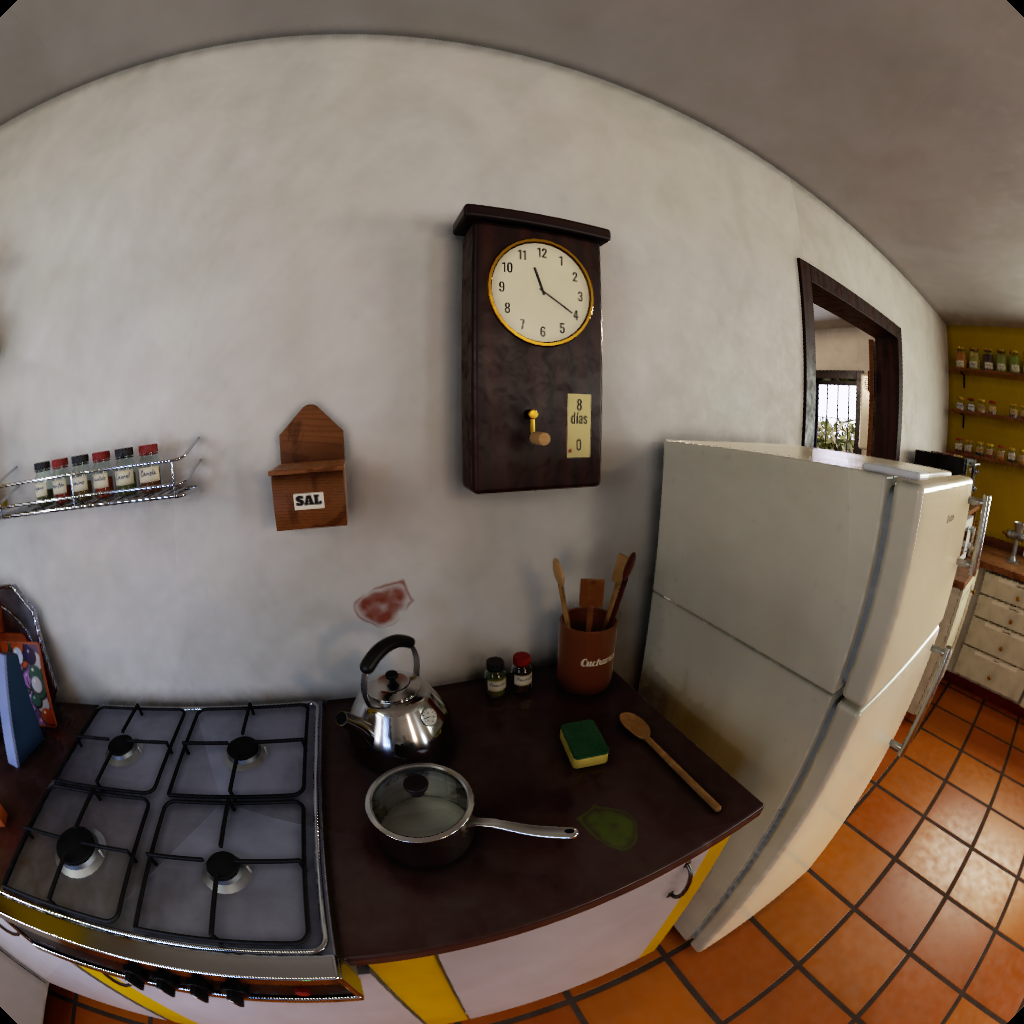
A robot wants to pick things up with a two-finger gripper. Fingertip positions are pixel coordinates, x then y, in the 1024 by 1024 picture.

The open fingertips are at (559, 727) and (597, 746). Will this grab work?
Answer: No

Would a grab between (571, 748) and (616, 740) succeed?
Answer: No

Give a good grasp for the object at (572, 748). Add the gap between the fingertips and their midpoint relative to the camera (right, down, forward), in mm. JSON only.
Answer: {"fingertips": [[564, 762], [610, 753]], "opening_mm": 87, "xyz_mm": [134, 433, 662]}

